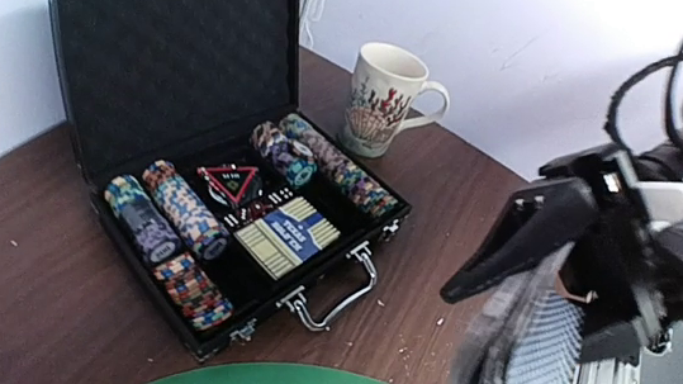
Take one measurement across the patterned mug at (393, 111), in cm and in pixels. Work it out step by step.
True size ≈ 14.4 cm
Edges: (382, 153), (411, 53)
Apparent size = √((411 − 382)² + (153 − 53)²) = 104 px
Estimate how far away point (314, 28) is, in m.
0.834
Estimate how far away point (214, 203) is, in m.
0.425
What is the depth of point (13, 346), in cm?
26.0
